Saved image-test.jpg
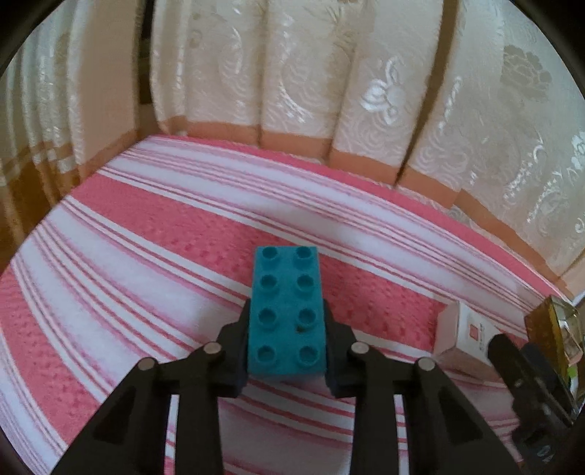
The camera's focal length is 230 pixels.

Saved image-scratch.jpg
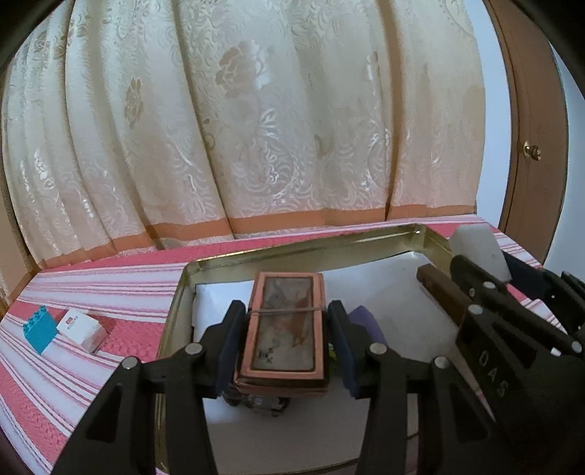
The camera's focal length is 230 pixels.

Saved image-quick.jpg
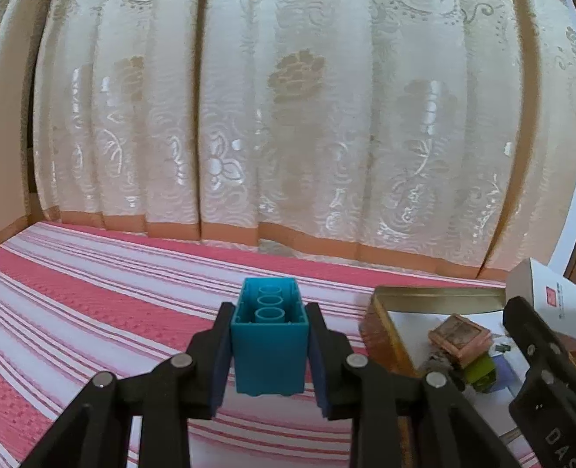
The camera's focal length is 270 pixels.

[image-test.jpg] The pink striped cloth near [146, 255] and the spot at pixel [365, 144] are 10.1 in apart.
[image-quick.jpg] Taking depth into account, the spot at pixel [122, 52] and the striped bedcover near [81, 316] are 15.0 in apart.
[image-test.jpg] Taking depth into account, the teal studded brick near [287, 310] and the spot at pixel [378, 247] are 5.2 in apart.
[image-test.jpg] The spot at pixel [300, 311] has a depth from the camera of 3.6 in.
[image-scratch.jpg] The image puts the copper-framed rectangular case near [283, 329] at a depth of 4.1 in.
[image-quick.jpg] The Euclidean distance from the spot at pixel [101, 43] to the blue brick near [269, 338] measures 18.6 in.
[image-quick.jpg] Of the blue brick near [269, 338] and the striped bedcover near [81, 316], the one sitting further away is the striped bedcover.
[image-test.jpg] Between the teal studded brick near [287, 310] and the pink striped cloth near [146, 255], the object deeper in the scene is the pink striped cloth.
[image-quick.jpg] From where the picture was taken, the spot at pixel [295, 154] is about 14.3 in away.
